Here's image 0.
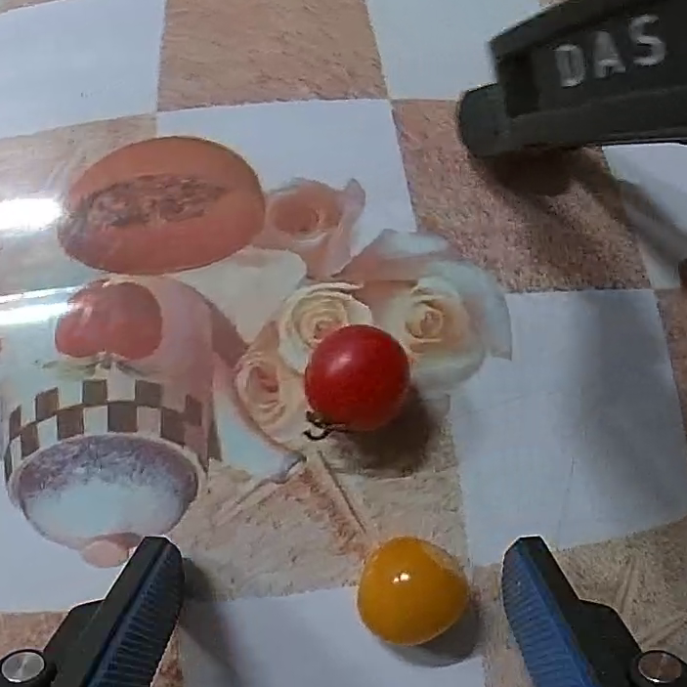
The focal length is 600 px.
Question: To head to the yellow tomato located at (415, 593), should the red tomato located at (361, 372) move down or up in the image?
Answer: down

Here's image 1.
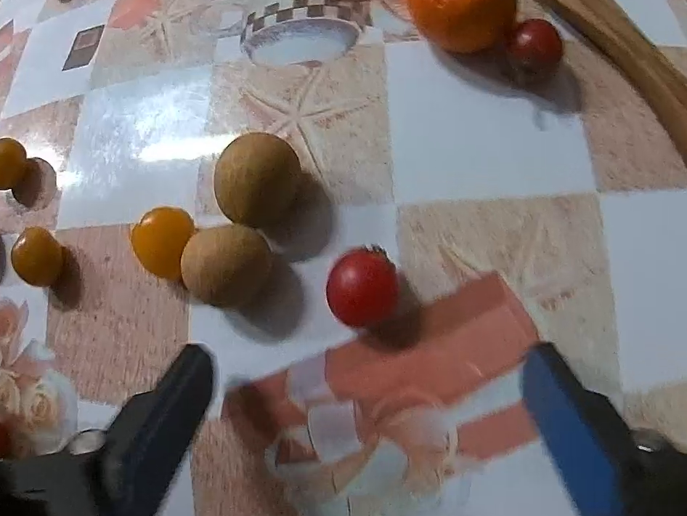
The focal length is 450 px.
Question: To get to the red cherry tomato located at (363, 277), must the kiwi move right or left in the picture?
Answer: right

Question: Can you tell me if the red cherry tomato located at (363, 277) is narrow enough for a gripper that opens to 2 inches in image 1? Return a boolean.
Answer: true

